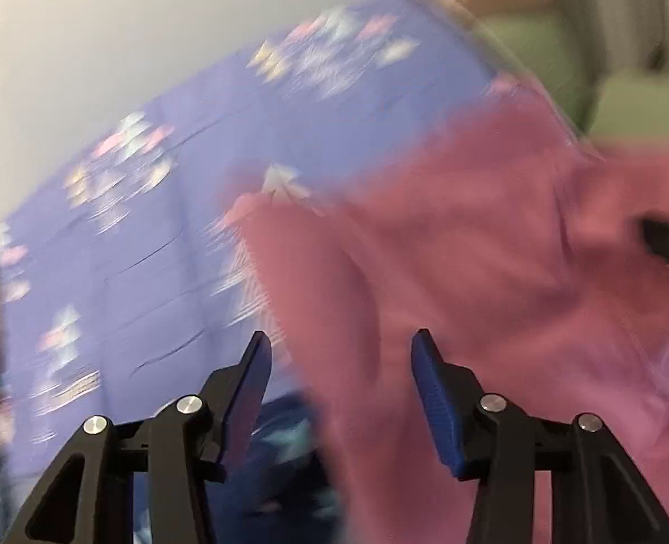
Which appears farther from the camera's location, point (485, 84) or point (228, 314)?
point (485, 84)

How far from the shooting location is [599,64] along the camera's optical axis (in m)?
0.68

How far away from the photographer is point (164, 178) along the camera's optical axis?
2.144 feet

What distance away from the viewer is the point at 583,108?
2.243 feet

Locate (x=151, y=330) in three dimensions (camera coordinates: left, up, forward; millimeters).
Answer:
(320, -107, 537)

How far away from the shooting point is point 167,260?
1.932 feet

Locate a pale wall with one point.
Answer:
(154, 2)

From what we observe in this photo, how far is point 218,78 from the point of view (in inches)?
27.52

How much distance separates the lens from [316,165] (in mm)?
619

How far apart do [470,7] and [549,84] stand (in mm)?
306

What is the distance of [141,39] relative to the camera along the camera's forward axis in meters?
0.66

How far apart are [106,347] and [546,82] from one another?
121.9cm

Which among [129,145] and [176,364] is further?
[129,145]

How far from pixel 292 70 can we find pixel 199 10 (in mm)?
359

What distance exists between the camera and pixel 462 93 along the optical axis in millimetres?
625

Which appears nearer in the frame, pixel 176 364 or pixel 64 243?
pixel 176 364

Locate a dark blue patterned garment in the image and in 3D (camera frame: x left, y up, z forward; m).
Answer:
[282,480], at (0.043, -0.168, 0.238)

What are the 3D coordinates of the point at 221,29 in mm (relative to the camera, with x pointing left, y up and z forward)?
(307, 638, 710)

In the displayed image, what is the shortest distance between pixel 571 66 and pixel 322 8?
2.536 ft
